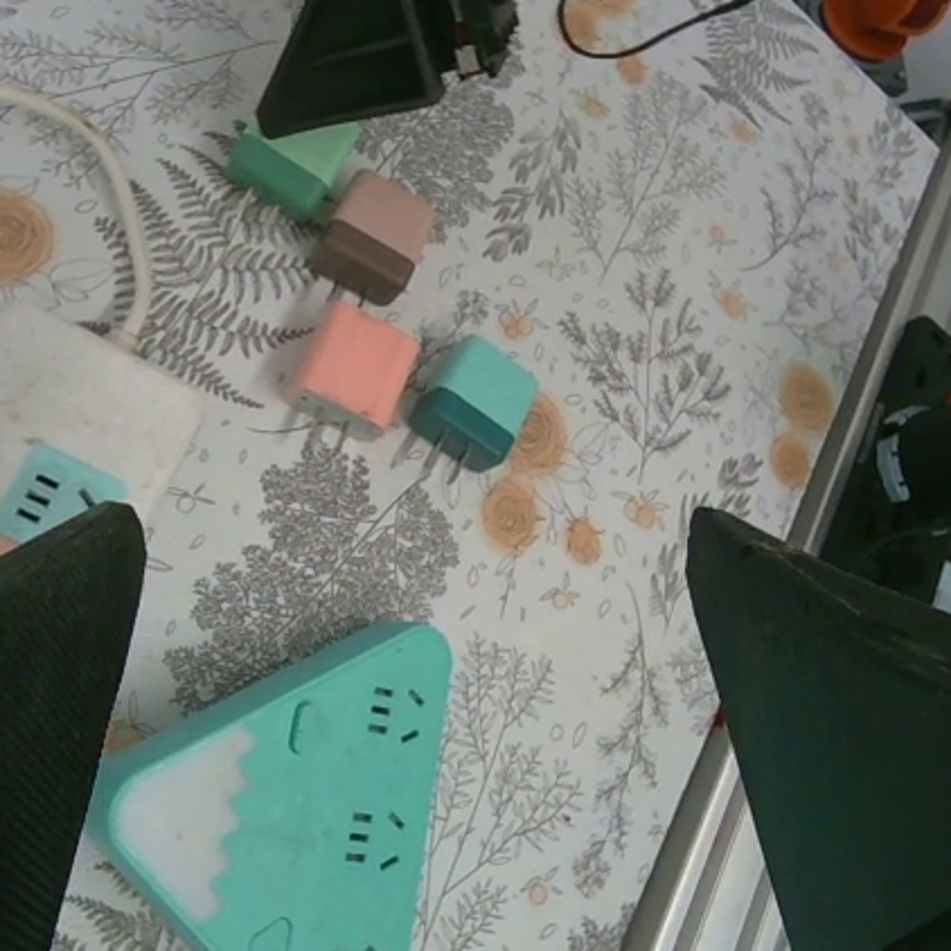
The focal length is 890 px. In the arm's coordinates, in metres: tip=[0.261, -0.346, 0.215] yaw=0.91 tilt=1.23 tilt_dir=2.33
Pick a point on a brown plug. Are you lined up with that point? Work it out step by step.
Brown plug: at (375, 235)
Where the gripper would land if lowered straight down: (208, 626)
Gap right in the picture ≈ 0.051 m
Gap up in the picture ≈ 0.159 m
Picture right, in the arm's axes = (cos(yaw), sin(yaw)) = (cos(0.91), sin(0.91)) = (0.614, 0.790)
Picture up, in the arm's axes = (-sin(yaw), cos(yaw)) = (-0.790, 0.614)
Move = gap right × picture right + gap up × picture up = 0.051 × (0.614, 0.790) + 0.159 × (-0.790, 0.614) = (-0.094, 0.138) m
Goal = tip + move = (0.261, -0.346) + (-0.094, 0.138) = (0.167, -0.208) m
Distance to move = √((-0.094)² + 0.138²) = 0.167 m
Lined up (within 0.02 m)? 0.167 ≥ 0.02, so no
